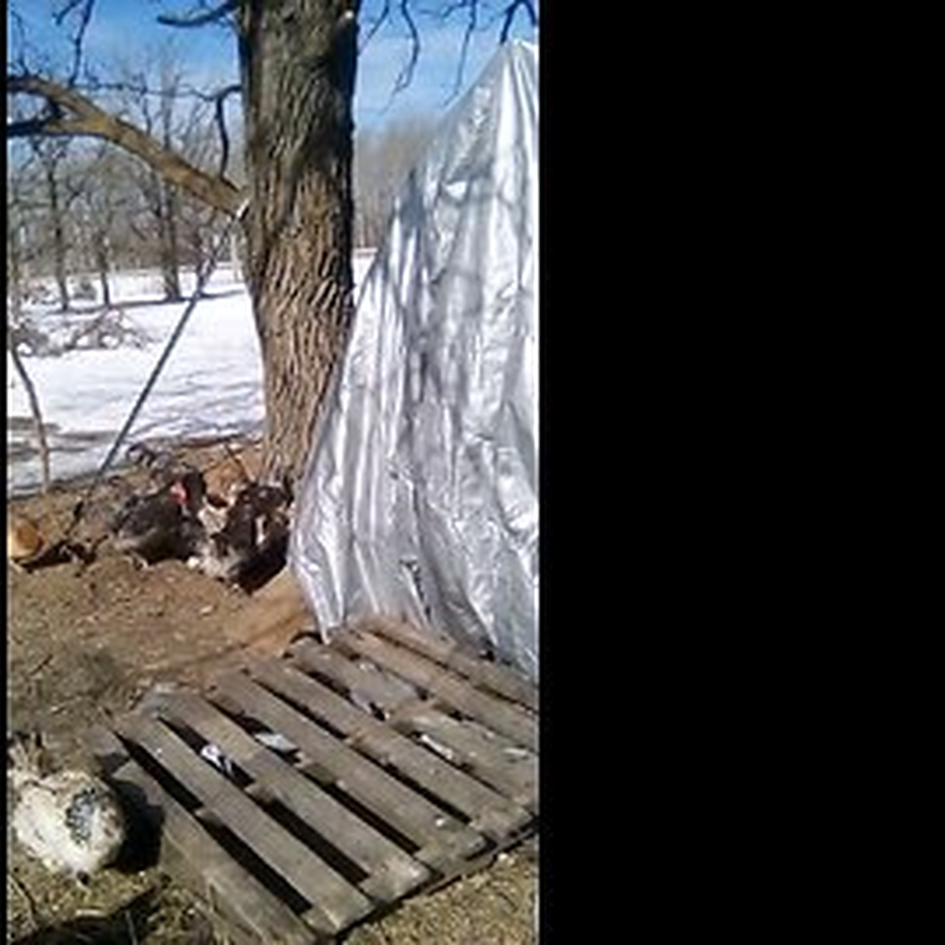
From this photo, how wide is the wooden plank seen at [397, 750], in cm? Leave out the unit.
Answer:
9.9
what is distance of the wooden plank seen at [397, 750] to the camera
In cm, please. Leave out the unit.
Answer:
503.4
